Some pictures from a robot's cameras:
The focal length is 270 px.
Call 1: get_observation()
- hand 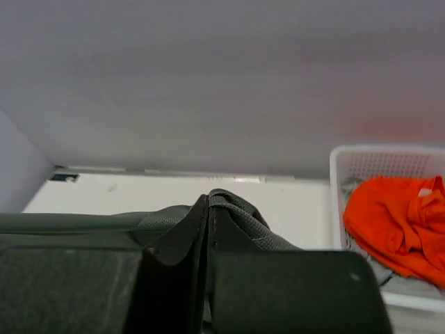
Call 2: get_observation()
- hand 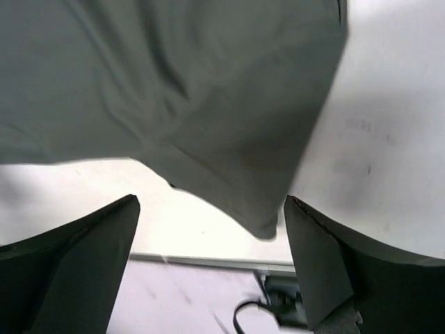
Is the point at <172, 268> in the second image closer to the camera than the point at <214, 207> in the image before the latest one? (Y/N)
N

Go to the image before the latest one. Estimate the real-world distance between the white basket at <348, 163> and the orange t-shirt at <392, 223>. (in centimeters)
about 17.4 centimeters

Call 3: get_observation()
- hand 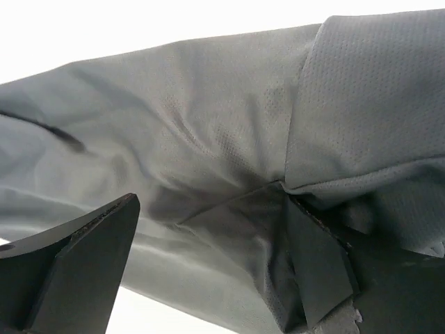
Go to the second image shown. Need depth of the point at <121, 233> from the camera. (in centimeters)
about 12.4 centimeters

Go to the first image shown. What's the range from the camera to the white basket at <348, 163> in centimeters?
about 64.6 centimeters

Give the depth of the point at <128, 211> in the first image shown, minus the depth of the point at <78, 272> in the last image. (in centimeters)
67.5 centimeters

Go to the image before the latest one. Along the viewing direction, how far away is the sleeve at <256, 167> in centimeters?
about 22.0 centimeters

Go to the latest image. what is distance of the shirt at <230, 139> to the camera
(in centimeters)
about 13.6 centimeters

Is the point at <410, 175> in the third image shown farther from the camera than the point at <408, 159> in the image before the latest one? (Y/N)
N

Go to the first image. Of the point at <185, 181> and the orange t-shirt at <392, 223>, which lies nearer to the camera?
the orange t-shirt at <392, 223>

